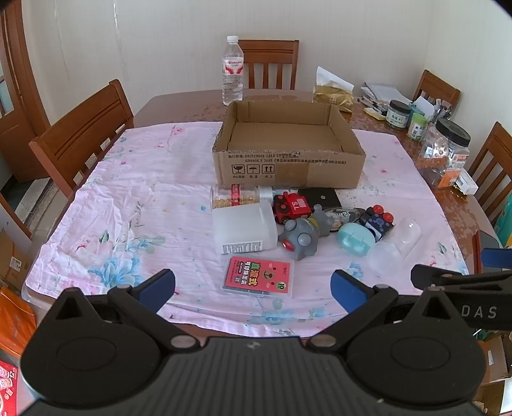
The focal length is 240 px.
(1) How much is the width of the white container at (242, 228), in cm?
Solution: The real-world width of the white container at (242, 228) is close to 8.0 cm.
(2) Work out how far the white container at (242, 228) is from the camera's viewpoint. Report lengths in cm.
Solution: Along the camera's viewing axis, the white container at (242, 228) is 30.6 cm out.
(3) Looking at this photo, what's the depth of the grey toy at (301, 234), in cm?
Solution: From where the picture was taken, the grey toy at (301, 234) is about 30.3 cm away.
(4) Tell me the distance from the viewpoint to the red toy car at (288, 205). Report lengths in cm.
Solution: Measured from the camera, the red toy car at (288, 205) is 34.9 cm away.
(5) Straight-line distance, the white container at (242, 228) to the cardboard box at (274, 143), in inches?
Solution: The real-world distance between the white container at (242, 228) and the cardboard box at (274, 143) is approximately 10.2 in.
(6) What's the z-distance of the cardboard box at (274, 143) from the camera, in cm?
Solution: The depth of the cardboard box at (274, 143) is 49.3 cm.
